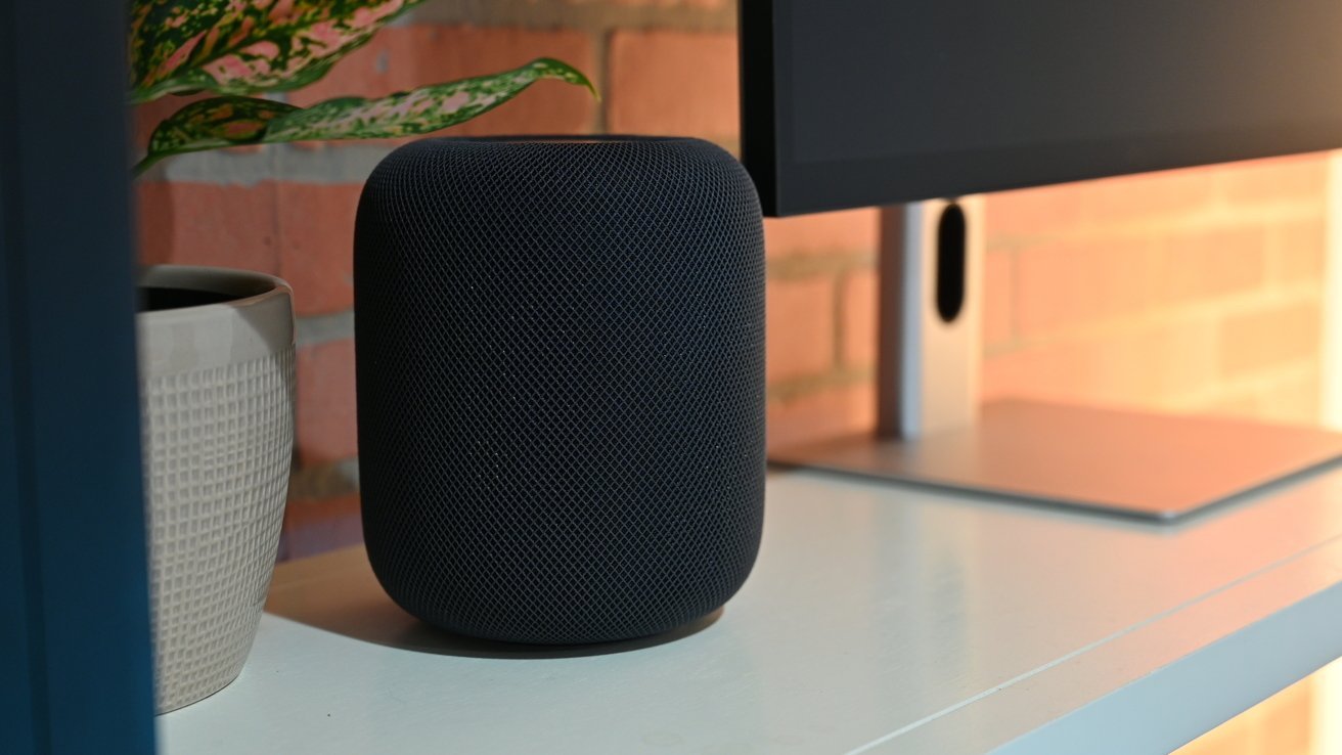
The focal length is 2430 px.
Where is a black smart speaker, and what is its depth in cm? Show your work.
Position in the image: (560, 382)
Edges: (555, 140), (564, 639)
Size in pixels = √((564 - 555)² + (639 - 140)²) = 499 px
Real size ≈ 17.2 cm
Depth = focal length · real size / size in pixels = 2430 · 17.2 / 499 = 83.8 cm
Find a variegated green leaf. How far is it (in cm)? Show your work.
Position in the image: (345, 115)
Edges: (151, 138), (590, 82)
Size in pixels = √((590 - 151)² + (138 - 82)²) = 443 px
Real size ≈ 15.1 cm
Depth = focal length · real size / size in pixels = 2430 · 15.1 / 443 = 82.8 cm
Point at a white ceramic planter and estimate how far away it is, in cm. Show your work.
Position in the image: (214, 468)
Edges: (202, 698), (222, 270)
Size in pixels = √((222 - 202)² + (698 - 270)²) = 428 px
Real size ≈ 14.0 cm
Depth = focal length · real size / size in pixels = 2430 · 14.0 / 428 = 79.5 cm
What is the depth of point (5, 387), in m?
0.661
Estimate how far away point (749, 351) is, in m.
0.866
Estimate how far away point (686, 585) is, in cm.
85.8
